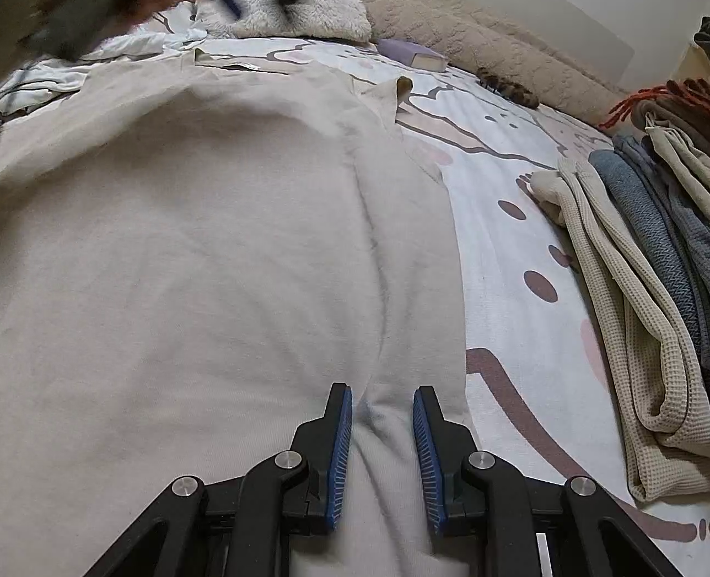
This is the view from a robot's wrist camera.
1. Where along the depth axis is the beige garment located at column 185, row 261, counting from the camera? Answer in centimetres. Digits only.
14
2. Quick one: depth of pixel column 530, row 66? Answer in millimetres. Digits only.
679
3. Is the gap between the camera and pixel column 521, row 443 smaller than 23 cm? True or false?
true
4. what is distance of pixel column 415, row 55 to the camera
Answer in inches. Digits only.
23
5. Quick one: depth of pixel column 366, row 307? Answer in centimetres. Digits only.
14
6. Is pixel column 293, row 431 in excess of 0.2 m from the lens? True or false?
false
